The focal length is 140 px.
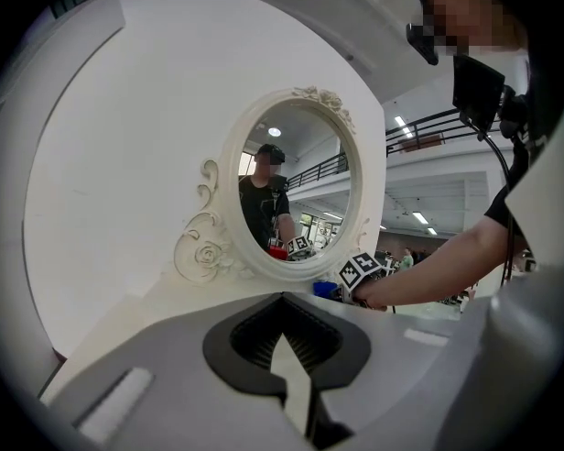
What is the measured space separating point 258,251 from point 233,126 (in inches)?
13.39

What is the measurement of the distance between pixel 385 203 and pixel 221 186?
4518 mm

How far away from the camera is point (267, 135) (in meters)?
0.371

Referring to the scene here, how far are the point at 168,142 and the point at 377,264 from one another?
2.032 feet

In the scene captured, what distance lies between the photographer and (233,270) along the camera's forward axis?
34.1 centimetres

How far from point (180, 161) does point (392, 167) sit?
3170 mm

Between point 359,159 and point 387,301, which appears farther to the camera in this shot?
point 359,159

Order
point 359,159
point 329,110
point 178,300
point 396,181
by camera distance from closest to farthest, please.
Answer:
point 178,300 → point 329,110 → point 359,159 → point 396,181

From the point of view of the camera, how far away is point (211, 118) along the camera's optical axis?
0.992 feet

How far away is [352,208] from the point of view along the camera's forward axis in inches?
20.44

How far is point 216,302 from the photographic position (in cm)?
32.5

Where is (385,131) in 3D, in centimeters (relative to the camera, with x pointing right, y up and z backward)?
(66.6, 60.9, -67.2)

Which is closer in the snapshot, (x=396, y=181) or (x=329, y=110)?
(x=329, y=110)

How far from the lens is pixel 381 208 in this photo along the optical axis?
645mm

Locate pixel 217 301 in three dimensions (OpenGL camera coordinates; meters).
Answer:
(-0.173, -0.204, -0.326)

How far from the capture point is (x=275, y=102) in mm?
336

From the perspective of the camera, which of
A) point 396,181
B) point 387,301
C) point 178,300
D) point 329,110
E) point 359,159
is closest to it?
point 387,301

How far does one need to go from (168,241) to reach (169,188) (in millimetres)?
134

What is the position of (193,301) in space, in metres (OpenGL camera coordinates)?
(-0.231, -0.198, -0.300)

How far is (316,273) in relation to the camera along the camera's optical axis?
0.433 meters

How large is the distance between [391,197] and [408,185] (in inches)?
40.52

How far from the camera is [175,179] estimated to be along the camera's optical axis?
0.957ft

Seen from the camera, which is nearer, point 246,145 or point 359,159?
point 246,145
